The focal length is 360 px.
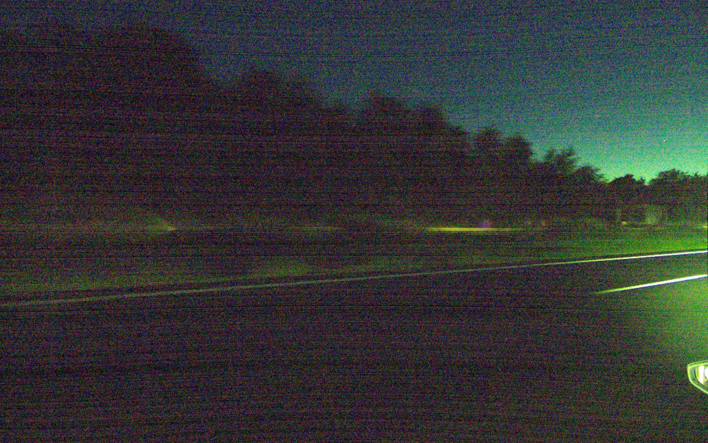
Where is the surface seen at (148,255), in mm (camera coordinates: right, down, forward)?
(-4863, 703, 8459)

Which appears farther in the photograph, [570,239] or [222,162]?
[222,162]

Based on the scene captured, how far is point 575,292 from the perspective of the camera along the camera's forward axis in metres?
7.95

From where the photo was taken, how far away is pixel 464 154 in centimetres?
5030

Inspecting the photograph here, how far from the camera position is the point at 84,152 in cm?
3047

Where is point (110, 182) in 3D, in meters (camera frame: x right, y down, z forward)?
(-19.03, -3.08, 28.09)

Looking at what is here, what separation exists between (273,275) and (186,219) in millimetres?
21907

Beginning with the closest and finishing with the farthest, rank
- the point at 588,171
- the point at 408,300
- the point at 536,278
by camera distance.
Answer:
the point at 408,300 < the point at 536,278 < the point at 588,171

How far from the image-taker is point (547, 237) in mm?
19432

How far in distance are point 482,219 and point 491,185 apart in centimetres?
594

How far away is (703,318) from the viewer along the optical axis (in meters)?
5.87

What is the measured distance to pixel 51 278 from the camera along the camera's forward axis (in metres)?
7.29

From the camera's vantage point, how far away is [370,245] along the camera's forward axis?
12.3 m

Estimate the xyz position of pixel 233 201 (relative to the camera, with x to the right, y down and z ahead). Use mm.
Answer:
(-11484, -1998, 33761)

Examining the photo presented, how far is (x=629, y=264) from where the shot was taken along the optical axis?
1373cm

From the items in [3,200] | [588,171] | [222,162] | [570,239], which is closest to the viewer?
[570,239]

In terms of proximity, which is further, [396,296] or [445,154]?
[445,154]

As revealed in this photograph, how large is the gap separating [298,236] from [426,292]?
5.03 metres

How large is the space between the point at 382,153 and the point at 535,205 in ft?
99.0

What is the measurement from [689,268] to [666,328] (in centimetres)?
1059

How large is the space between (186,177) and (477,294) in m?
28.7

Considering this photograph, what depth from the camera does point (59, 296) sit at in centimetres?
679
